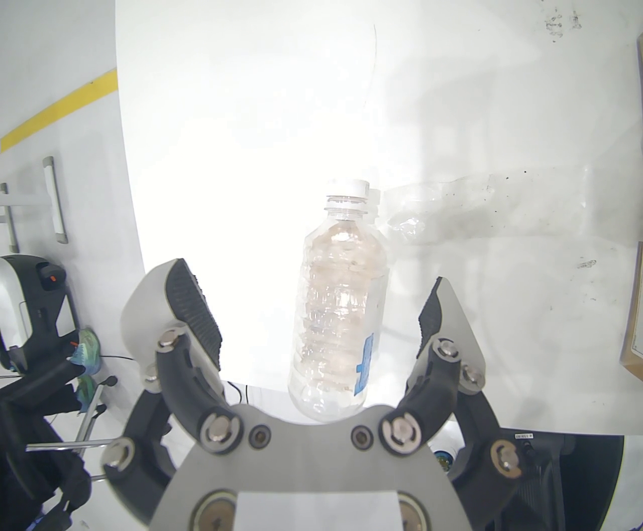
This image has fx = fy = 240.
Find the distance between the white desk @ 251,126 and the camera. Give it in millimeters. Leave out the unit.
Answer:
214
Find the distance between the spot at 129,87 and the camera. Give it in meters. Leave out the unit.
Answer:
0.25
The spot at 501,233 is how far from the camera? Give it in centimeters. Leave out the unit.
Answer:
17
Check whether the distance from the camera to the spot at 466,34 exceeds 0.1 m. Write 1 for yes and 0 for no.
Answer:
1
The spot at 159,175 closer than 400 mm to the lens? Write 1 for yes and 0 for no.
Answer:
1
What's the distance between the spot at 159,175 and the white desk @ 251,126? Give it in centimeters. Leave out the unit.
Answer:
12
